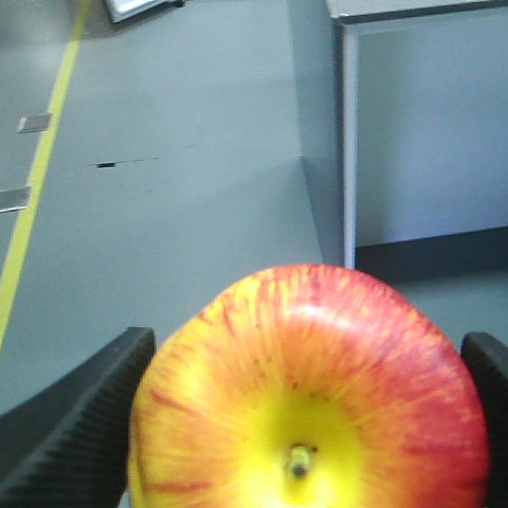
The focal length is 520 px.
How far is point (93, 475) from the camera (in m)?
0.089
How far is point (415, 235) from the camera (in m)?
1.675
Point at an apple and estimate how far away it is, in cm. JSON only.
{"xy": [307, 393], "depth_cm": 9.7}
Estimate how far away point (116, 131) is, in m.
2.091
